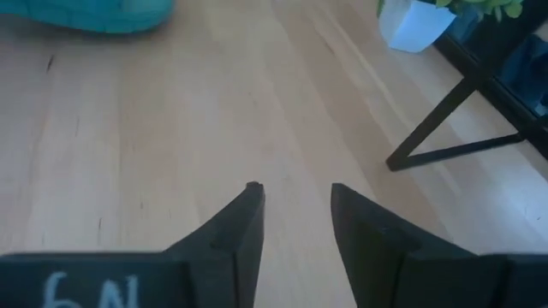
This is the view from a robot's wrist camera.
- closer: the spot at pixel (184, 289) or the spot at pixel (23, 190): the spot at pixel (184, 289)
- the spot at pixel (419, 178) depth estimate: 255 mm
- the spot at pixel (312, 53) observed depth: 337 mm
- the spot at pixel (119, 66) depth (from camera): 253 mm
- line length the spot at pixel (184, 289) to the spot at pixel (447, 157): 307 mm
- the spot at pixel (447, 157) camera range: 279 mm
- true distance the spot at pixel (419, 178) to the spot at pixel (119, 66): 293 mm
